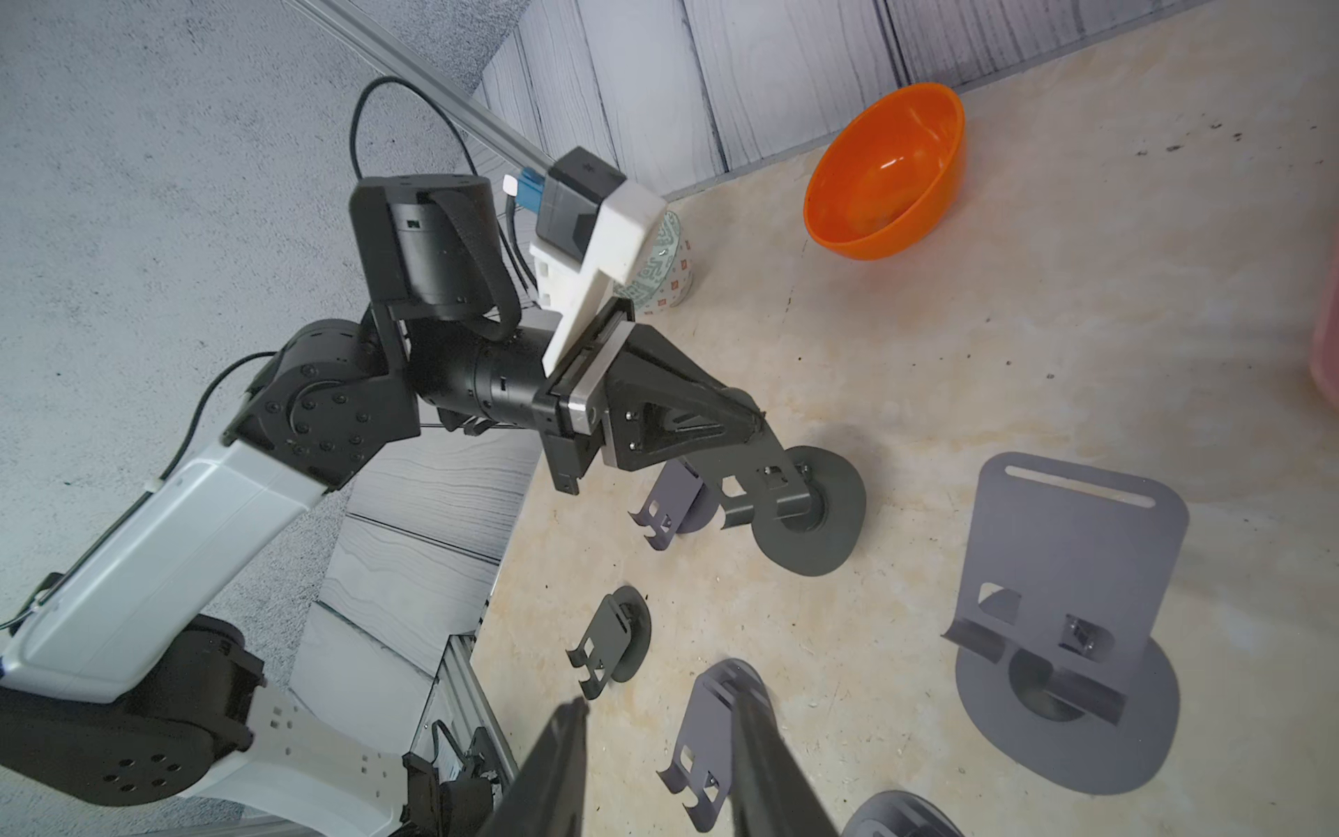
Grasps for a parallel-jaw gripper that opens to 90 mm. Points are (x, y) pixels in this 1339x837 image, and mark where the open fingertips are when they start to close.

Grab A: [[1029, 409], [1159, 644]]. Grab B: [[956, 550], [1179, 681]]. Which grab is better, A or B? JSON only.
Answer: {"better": "B", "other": "slips"}

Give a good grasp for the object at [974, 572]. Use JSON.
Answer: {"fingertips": [[951, 541], [1206, 644]]}

